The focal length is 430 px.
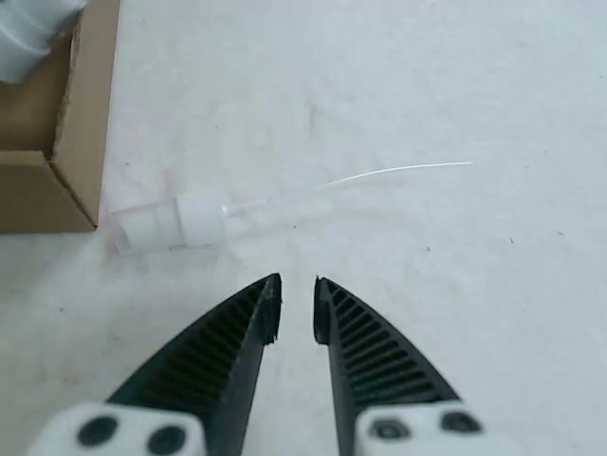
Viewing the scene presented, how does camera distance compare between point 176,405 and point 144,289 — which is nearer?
point 176,405

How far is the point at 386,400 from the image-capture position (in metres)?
0.088

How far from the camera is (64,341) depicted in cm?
16.4

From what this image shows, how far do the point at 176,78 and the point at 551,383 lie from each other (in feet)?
0.759

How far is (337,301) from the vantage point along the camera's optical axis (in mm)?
127

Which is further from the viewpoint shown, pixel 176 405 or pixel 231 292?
pixel 231 292

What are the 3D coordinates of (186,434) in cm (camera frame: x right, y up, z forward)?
(-2.2, -3.5, 7.4)

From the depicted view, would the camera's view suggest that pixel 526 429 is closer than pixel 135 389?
No

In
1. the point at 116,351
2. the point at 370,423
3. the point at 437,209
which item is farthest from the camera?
the point at 437,209

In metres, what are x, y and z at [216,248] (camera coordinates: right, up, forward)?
(-0.042, -0.009, 0.188)

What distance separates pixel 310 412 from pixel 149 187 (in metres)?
0.119

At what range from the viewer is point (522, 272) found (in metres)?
0.208

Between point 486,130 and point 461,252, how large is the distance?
3.09 inches

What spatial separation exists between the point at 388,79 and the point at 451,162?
0.198 ft

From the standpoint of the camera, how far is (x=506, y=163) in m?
0.234

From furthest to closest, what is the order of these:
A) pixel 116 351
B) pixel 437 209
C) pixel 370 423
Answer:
pixel 437 209, pixel 116 351, pixel 370 423

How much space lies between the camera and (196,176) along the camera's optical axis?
20.0 cm

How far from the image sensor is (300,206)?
0.202 metres

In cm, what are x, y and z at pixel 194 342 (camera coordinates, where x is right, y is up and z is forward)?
(-2.8, -2.7, 10.2)

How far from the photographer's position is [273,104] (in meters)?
0.224

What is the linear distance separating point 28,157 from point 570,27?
0.327m

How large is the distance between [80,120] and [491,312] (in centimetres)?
19.0

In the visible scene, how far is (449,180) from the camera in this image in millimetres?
223
